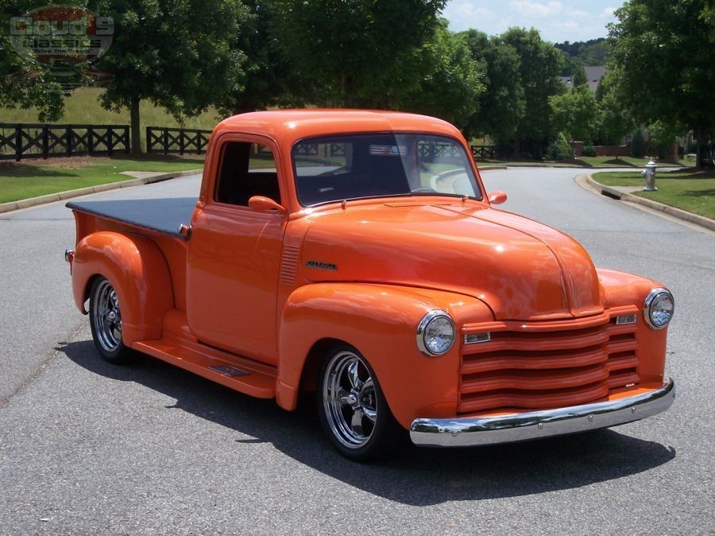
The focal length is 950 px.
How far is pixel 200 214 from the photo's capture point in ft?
21.2

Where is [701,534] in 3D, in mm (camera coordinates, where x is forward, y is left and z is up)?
(4137, -1496, -1157)

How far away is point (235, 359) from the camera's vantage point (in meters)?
6.15

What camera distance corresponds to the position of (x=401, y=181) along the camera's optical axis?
19.9 feet

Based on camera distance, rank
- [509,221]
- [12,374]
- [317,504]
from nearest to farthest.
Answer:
1. [317,504]
2. [509,221]
3. [12,374]

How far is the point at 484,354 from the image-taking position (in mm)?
4699

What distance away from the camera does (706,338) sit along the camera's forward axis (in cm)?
818

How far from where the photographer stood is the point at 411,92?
57.0 meters

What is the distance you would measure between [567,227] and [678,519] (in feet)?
43.1

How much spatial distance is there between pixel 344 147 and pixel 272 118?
0.54 metres

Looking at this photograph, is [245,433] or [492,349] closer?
[492,349]

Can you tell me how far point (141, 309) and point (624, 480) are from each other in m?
3.65

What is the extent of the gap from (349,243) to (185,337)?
6.19 ft

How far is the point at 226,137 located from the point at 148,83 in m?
35.5

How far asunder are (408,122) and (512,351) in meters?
2.09

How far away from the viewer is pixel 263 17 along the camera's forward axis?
182ft

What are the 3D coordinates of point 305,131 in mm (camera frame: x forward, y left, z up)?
(6000, 329, 860)

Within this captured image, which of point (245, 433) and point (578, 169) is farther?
point (578, 169)

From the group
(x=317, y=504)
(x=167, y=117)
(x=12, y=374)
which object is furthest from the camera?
(x=167, y=117)

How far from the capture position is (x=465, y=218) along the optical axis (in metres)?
5.55

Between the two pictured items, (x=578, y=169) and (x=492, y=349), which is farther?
(x=578, y=169)

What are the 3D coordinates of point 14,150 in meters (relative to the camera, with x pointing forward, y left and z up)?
(34.06, 12.29, 4.20)

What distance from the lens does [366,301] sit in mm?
4820
